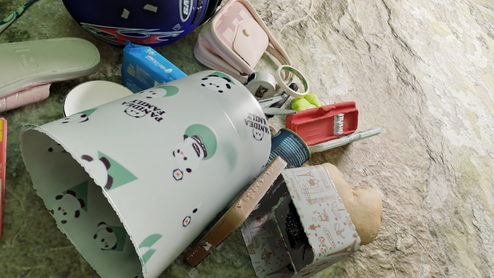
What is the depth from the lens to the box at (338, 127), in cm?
73.7
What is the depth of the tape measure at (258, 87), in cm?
75.7
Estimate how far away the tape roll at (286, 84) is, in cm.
79.4
